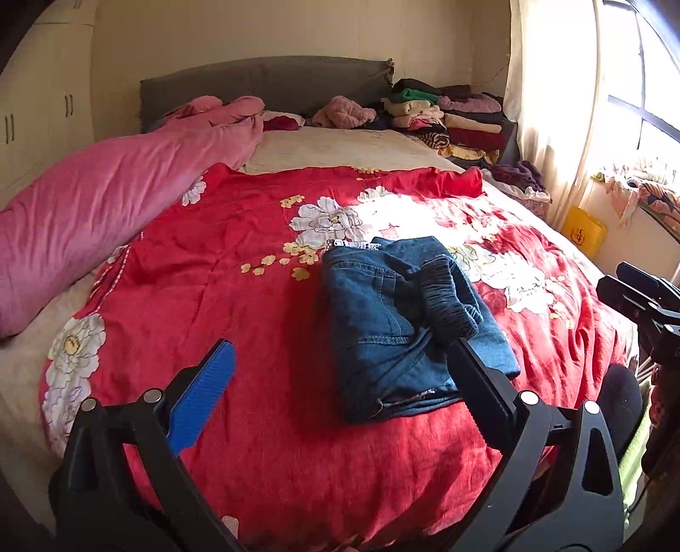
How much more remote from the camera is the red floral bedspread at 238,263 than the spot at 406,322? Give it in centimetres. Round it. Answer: Approximately 12 centimetres
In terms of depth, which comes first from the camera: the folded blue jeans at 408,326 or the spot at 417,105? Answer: The folded blue jeans at 408,326
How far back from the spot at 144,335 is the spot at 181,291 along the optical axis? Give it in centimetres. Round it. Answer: Approximately 7 centimetres
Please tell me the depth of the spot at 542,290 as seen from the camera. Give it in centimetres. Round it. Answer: Approximately 33 centimetres
